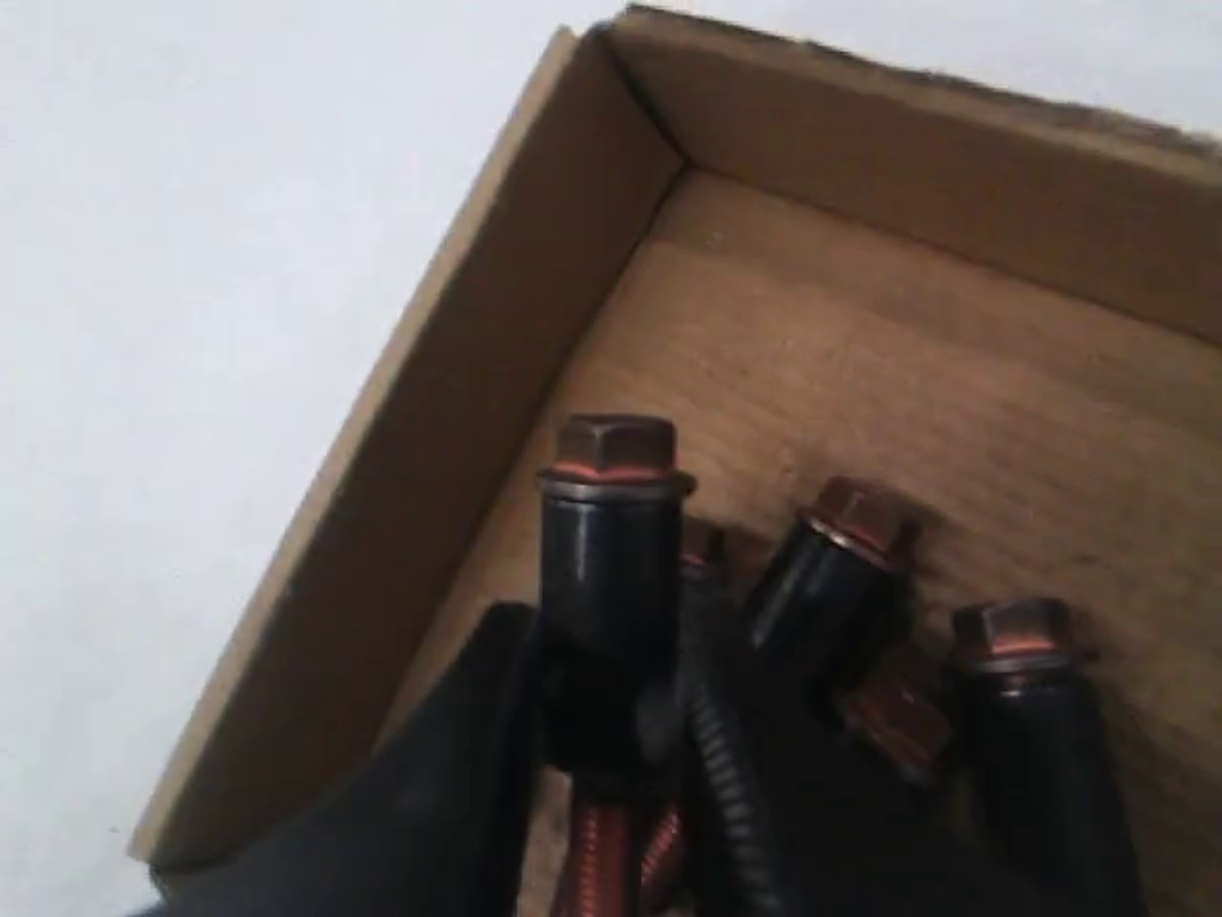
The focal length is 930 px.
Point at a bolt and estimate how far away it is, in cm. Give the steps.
Location: (863, 516)
Endpoints: (820, 492), (905, 542)
Apparent size = sqrt((905 - 820)^2 + (542 - 492)^2) = 99 px
Actual size: about 1.5 cm
Distance = focal length * actual size / apparent size = 930 * 1.5 / 99 = 14.1 cm
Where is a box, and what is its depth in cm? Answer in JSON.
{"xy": [940, 287], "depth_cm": 15.8}
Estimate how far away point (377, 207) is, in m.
0.212
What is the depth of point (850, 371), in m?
0.160
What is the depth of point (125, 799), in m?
0.197
